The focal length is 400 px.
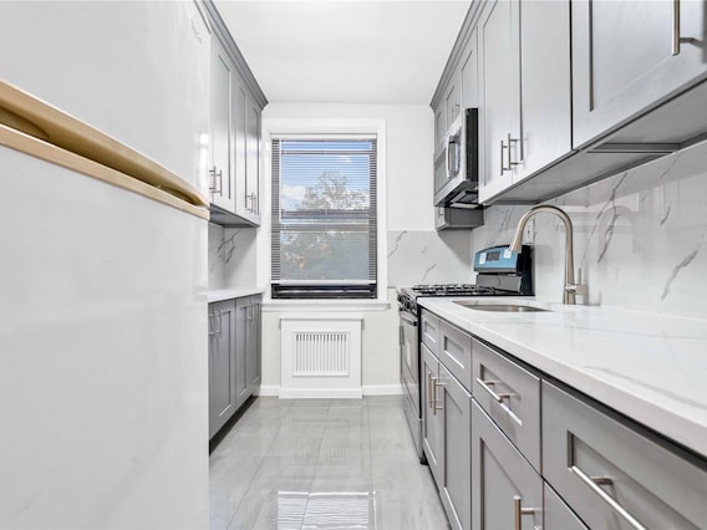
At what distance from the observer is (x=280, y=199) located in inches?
145

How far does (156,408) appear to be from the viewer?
0.64 metres

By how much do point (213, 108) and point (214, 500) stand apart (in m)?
2.12

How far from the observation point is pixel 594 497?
56 centimetres

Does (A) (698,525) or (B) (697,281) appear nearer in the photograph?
(A) (698,525)

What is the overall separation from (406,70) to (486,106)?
1.20 metres

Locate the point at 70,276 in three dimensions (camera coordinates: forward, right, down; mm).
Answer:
(442, -304, 13)

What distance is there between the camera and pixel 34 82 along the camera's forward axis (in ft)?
1.31

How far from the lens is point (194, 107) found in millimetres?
841

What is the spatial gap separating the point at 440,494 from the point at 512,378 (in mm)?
1115

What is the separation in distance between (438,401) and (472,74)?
1.80m

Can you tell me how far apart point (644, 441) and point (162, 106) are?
839mm

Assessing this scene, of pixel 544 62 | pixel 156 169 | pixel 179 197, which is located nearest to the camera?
pixel 156 169

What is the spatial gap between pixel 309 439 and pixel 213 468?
0.59 meters

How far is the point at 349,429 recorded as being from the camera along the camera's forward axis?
2684 millimetres

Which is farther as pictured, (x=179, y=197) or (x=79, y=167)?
(x=179, y=197)

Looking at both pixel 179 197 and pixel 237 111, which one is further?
pixel 237 111

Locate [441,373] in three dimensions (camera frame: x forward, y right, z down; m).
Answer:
(1.66, 0.37, 0.46)

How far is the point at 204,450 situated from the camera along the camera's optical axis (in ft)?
2.92

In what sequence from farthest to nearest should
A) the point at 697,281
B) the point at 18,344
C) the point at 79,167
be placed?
the point at 697,281 → the point at 79,167 → the point at 18,344

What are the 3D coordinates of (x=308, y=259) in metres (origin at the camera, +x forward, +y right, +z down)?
(3.67, -0.41, -0.05)

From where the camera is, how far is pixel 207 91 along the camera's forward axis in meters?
0.93

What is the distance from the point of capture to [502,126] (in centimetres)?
178
